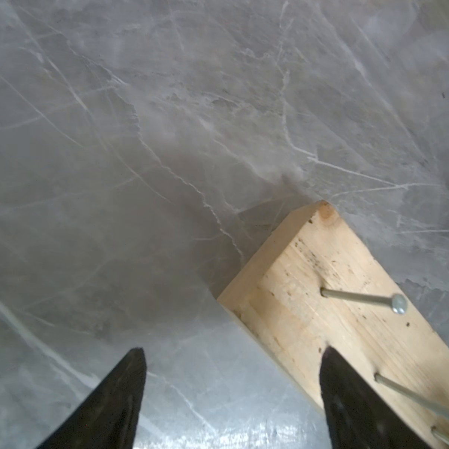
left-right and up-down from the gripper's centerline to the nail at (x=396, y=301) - Right 5.9 centimetres and up 2.3 centimetres.
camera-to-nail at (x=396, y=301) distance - 9.0 centimetres.
